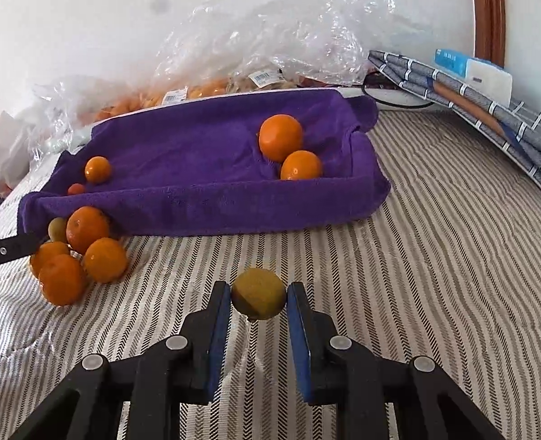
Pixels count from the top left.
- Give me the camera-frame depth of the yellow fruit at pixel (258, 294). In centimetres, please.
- 11 cm
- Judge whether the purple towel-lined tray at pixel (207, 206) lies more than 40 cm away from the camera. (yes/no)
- no
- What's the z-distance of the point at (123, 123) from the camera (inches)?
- 14 in
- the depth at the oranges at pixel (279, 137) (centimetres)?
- 23 cm
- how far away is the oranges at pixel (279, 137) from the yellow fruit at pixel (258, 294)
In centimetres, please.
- 16 cm
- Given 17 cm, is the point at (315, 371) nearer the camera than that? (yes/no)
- yes
